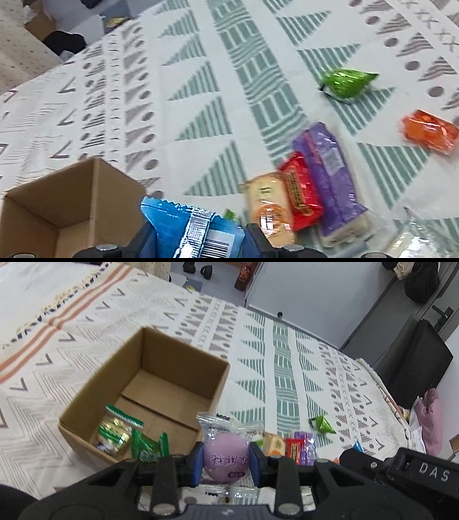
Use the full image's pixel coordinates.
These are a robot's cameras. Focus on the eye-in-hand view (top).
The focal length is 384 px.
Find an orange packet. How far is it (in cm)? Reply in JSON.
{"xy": [430, 130], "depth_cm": 30.0}
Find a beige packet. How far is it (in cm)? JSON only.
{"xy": [268, 212], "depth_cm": 33.2}
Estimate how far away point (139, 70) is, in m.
0.617
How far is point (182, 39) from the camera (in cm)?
61.2
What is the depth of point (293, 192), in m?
0.326
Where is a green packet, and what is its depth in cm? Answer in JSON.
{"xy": [348, 82], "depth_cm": 36.7}
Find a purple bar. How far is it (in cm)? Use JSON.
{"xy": [332, 183], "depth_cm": 31.3}
